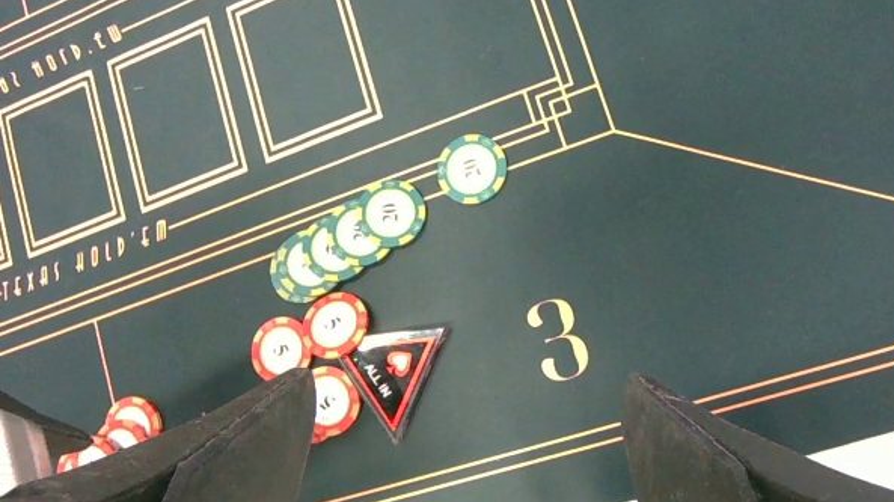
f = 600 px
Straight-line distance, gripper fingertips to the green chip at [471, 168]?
Roughly 20.9 cm
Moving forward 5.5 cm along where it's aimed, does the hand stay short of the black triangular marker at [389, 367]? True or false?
True
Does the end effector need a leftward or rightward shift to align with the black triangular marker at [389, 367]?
Left
